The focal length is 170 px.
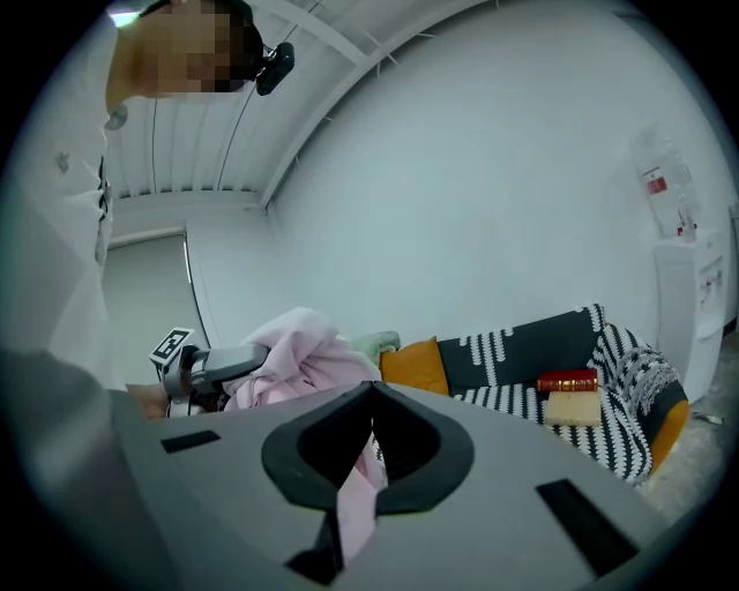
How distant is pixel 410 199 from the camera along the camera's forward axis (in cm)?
102.1

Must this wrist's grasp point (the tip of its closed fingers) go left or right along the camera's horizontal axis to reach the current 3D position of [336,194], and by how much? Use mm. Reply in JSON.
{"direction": "left", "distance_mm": 288}

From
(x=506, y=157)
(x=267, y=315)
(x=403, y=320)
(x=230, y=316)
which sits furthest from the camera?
(x=267, y=315)

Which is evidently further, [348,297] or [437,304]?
[348,297]

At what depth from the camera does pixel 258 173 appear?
1559 millimetres

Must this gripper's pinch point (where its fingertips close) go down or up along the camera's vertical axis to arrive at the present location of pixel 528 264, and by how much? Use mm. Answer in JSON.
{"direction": "up", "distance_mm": 207}

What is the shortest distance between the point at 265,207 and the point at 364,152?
60.87 inches

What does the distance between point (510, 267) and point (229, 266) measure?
92.70 inches

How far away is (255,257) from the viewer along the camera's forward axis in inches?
68.80

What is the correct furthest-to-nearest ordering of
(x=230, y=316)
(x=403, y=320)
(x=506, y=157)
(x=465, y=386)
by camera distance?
(x=230, y=316), (x=403, y=320), (x=465, y=386), (x=506, y=157)

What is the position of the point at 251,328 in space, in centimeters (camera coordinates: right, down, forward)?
(-119.7, 33.4, 153.2)

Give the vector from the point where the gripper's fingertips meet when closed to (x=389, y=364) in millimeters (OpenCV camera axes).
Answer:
(129, 397, 980)

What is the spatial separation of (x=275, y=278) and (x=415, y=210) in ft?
5.39

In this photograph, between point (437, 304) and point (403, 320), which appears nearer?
point (437, 304)

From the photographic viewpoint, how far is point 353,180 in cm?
123.9

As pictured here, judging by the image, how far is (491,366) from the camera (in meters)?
0.83

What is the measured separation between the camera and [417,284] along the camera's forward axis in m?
1.11

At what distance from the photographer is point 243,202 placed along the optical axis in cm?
169.3

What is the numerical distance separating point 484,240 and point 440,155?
0.58 metres

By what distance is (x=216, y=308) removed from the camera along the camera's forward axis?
4.443ft

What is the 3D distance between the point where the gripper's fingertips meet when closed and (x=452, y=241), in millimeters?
1021

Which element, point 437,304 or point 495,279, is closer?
point 495,279

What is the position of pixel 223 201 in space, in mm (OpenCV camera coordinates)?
(-1711, -1088, 1523)

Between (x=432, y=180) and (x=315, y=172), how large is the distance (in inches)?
46.47

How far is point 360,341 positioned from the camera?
3.922ft

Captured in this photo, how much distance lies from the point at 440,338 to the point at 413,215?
0.82m

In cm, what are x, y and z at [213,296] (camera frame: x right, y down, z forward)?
(-153.4, 1.0, 135.8)
